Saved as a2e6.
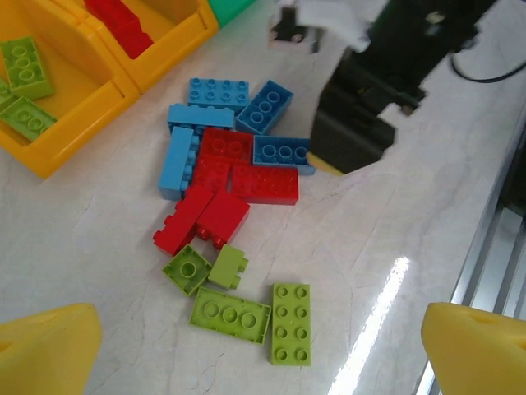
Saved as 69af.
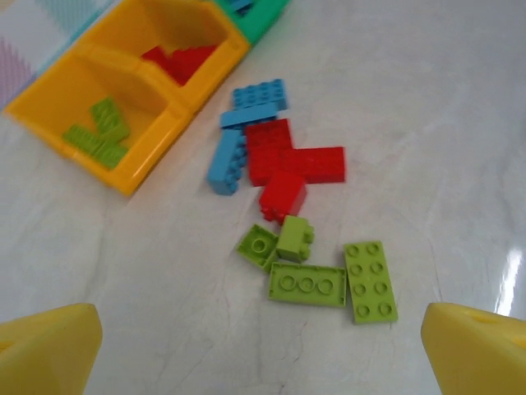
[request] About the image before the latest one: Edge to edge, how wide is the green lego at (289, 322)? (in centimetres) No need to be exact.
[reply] Approximately 3 cm.
